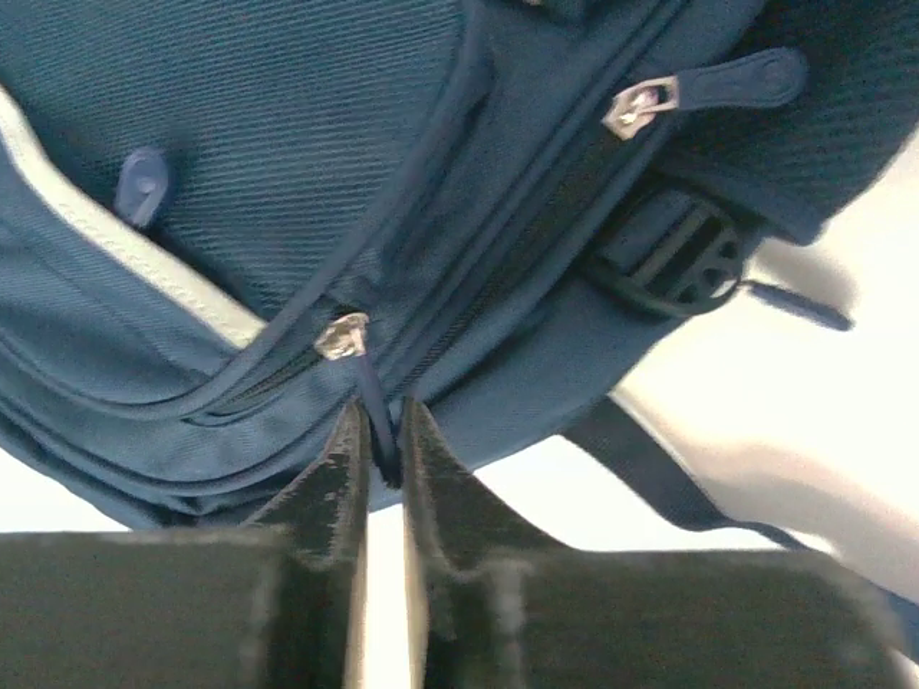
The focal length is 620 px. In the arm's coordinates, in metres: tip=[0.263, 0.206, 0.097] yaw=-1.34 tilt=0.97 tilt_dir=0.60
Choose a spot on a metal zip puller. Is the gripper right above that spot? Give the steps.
Metal zip puller: pixel (757, 79)
Going straight down, the gripper lands at: (506, 386)
Offset right in the image ≈ 0.078 m
Offset up in the image ≈ 0.077 m
Image right, in the arm's axes = (cos(yaw), sin(yaw)) = (cos(-1.34), sin(-1.34)) = (0.229, -0.973)
Image up, in the arm's axes = (-sin(yaw), cos(yaw)) = (0.973, 0.229)
Move = offset right · image right + offset up · image up = 0.078 · (0.229, -0.973) + 0.077 · (0.973, 0.229) = (0.093, -0.058) m
New position = tip + move = (0.263, 0.206) + (0.093, -0.058) = (0.356, 0.148) m
Length of the move = √(0.093² + (-0.058)²) = 0.110 m
Lined up (within 0.02 m)? 0.110 ≥ 0.02, so no
